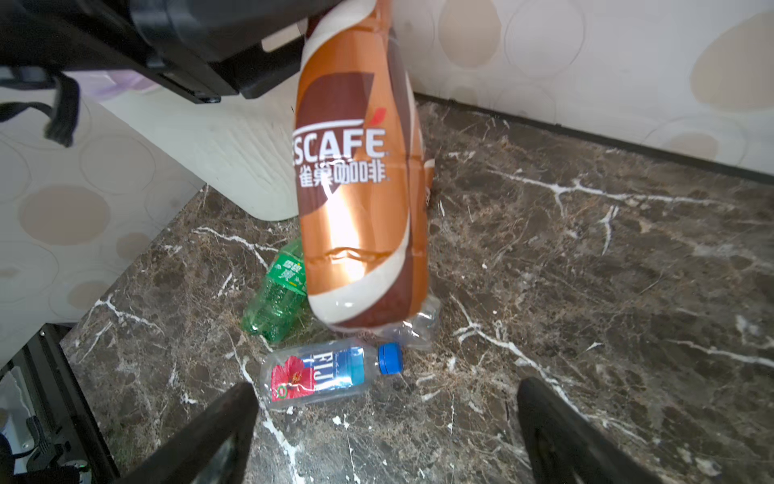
Of the Fiji bottle at [327, 374] and the green bottle at [277, 293], the object farther from the gripper's fingertips is the green bottle.
the depth move for the green bottle at [277, 293] to reach the brown-wrapped plastic bottle at [355, 188], relative to the camera, is closer
The vertical direction in the image that takes the gripper away from the brown-wrapped plastic bottle at [355, 188] is down.
